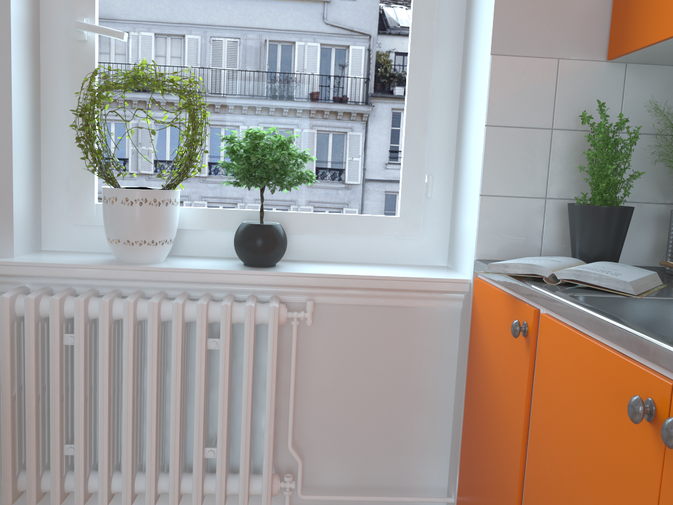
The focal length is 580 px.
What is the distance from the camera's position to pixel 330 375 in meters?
1.72

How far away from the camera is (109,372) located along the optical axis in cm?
156

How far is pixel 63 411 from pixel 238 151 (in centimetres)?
86

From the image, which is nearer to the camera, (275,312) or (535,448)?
(535,448)

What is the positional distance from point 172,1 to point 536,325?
1.36 metres

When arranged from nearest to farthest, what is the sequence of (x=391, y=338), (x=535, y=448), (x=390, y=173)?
1. (x=535, y=448)
2. (x=391, y=338)
3. (x=390, y=173)

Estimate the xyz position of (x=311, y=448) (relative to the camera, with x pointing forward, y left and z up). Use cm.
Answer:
(174, 2, -60)

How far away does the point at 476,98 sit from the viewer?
1650mm

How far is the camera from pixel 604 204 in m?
1.45

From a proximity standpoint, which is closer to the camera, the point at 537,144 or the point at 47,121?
the point at 537,144

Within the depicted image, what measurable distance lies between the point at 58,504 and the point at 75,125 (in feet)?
3.38

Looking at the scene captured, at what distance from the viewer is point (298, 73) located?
178cm

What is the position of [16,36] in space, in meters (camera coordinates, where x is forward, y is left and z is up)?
(1.60, 0.83, 0.57)

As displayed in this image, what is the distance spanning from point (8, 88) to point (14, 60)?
0.08m

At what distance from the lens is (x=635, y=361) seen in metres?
0.87

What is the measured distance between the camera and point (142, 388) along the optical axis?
5.50ft

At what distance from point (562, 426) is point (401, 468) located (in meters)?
0.80

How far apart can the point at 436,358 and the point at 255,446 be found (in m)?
0.60

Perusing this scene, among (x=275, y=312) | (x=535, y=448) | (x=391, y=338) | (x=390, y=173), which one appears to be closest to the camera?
(x=535, y=448)

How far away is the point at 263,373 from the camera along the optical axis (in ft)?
5.60

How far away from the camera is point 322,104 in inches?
70.5

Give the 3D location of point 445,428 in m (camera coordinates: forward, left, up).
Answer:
(1.75, -0.38, -0.55)

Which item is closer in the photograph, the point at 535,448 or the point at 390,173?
the point at 535,448
